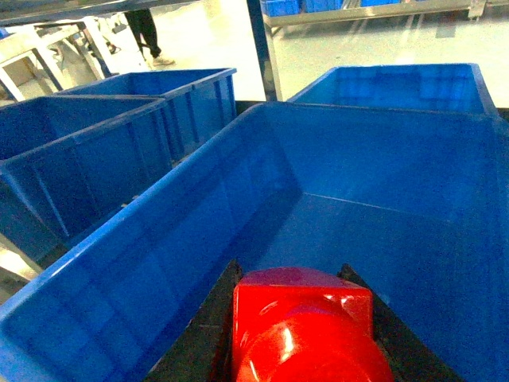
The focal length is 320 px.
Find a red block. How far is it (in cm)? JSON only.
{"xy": [303, 320], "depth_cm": 6.3}
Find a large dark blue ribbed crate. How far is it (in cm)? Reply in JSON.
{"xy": [426, 248], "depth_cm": 42.9}
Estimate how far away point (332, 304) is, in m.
0.070
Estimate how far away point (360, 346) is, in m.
0.061
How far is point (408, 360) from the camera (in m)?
0.064
